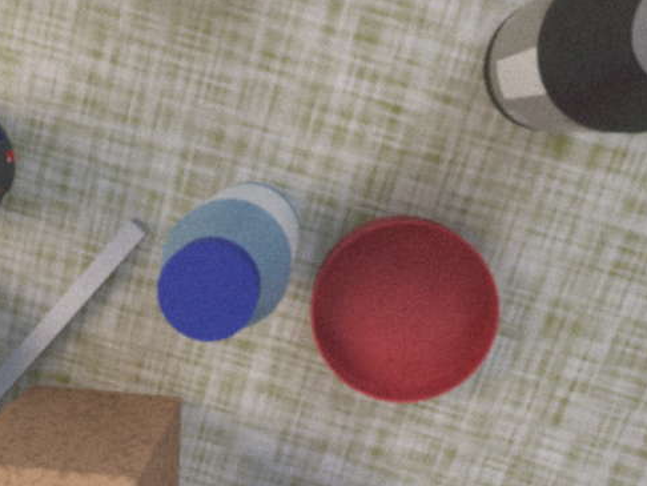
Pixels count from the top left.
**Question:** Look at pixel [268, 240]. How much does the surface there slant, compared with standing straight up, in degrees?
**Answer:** Roughly 19 degrees.

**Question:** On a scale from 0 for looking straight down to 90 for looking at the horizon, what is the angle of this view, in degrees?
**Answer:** Roughly 8 degrees.

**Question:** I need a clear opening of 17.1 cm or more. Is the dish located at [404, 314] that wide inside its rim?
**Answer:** No.

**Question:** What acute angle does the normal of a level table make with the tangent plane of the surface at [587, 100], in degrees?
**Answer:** Roughly 25 degrees.

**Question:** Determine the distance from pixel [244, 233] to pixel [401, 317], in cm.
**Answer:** Roughly 13.5 cm.

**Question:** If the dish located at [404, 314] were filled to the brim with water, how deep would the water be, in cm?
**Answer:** Roughly 1.7 cm.

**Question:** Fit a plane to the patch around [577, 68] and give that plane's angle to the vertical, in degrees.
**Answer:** Roughly 25 degrees.

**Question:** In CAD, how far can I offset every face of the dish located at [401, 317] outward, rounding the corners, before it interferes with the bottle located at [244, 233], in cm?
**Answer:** Roughly 1.3 cm.

